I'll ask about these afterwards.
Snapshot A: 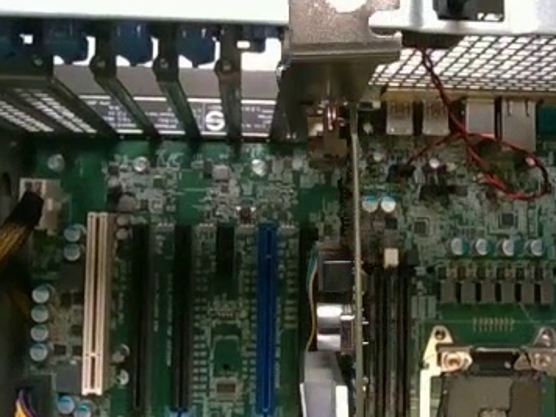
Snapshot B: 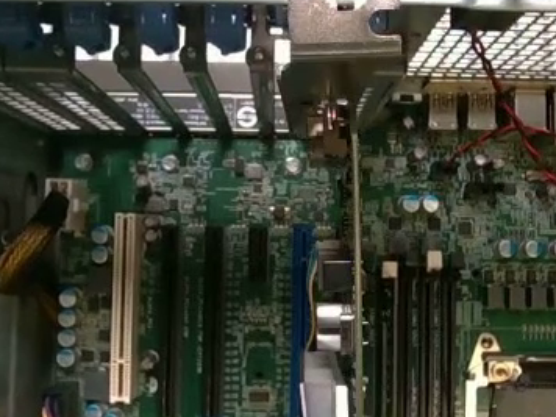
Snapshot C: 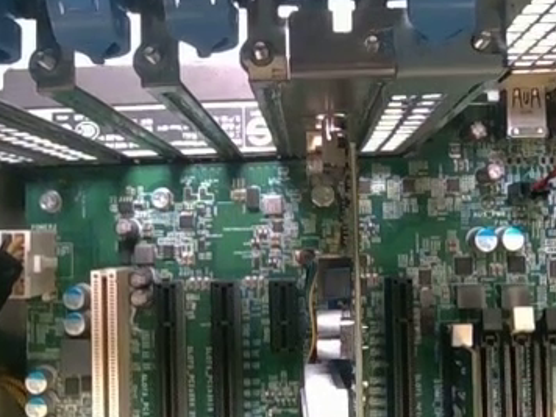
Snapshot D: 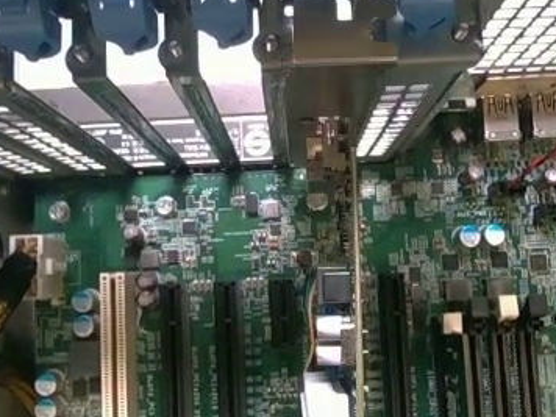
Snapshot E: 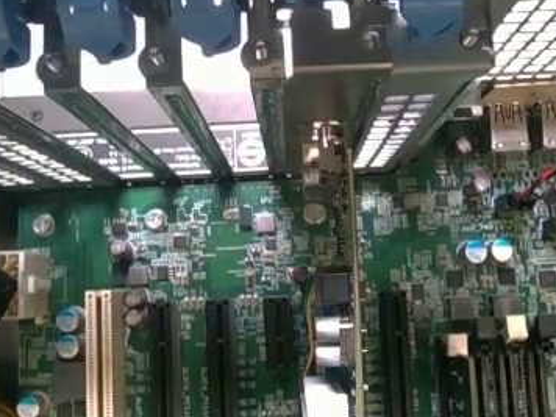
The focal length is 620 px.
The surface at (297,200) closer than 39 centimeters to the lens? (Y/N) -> Y
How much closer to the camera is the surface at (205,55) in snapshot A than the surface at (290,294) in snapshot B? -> 9.4 centimeters
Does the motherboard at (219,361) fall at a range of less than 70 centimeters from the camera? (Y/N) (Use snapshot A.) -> Y
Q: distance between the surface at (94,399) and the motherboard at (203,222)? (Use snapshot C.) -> 7.2 centimeters
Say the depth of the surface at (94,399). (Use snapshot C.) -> 21.1 centimeters
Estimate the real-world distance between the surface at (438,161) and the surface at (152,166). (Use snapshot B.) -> 13.4 centimeters
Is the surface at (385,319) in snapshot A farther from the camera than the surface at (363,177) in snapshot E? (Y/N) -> Y
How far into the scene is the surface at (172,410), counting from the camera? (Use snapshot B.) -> 28.3 centimeters
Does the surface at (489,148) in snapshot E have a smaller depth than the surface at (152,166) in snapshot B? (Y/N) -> Y
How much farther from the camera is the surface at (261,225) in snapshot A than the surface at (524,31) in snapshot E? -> 15.2 centimeters
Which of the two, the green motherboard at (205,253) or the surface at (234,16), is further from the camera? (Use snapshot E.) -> the green motherboard at (205,253)
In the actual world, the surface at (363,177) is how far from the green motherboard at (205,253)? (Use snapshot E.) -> 6.4 centimeters
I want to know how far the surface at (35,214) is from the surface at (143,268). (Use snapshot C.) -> 4.5 centimeters
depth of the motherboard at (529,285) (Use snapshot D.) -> 23.1 centimeters
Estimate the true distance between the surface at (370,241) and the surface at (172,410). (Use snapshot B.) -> 12.1 centimeters
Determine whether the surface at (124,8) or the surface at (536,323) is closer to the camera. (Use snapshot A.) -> the surface at (124,8)
